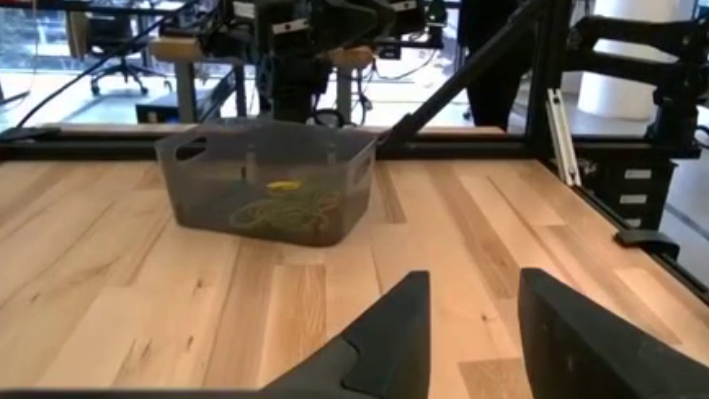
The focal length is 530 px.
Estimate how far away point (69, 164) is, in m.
0.666
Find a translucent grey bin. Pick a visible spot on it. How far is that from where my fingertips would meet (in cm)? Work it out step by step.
Where the fingertips would meet: pixel (480, 295), depth ≈ 11.0 cm
Translucent grey bin: pixel (270, 179), depth ≈ 48.3 cm
Ahead = object depth - fingertip depth = 48.3 - 11.0 = 37.3 cm
Right of the fingertips ≈ -15.7 cm
Down from the fingertips ≈ -4.0 cm
Straight-line distance = √(ahead² + right² + down²) = √(37.3² + (-15.7)² + (-4.0)²) = 40.7 cm
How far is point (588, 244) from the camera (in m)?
0.536
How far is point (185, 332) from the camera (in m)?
0.374
